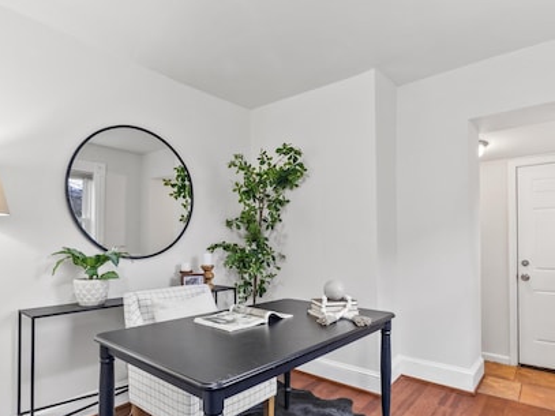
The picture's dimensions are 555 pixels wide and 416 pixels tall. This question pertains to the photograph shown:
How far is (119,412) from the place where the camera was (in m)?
2.31

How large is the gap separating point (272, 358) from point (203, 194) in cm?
206

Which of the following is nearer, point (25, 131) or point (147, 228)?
point (25, 131)

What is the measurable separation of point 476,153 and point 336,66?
4.18ft

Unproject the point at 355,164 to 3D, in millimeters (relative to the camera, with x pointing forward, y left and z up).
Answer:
(2838, -606, 325)

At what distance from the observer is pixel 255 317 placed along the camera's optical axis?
175cm

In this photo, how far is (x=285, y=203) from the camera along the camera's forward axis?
3.22m

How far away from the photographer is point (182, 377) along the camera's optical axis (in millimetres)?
1061

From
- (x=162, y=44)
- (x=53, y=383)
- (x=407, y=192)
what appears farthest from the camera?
(x=407, y=192)

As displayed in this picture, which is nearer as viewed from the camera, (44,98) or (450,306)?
(44,98)

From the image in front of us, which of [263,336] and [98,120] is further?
[98,120]

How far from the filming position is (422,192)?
9.53ft

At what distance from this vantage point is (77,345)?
7.27 ft

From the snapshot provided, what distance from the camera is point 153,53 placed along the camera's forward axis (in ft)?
8.46

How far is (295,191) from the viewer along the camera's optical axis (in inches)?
126

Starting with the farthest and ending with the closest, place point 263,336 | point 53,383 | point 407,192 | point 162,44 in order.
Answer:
point 407,192, point 162,44, point 53,383, point 263,336

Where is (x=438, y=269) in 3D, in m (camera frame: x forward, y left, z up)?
(2.78, -1.26, -0.49)

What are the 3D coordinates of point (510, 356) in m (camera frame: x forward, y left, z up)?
(3.45, -2.32, -1.49)

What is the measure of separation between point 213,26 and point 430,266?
7.52 feet

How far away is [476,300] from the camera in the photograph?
273 centimetres

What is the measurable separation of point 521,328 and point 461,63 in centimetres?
259

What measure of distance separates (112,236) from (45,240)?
40 centimetres

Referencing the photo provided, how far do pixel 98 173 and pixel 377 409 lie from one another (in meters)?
2.42
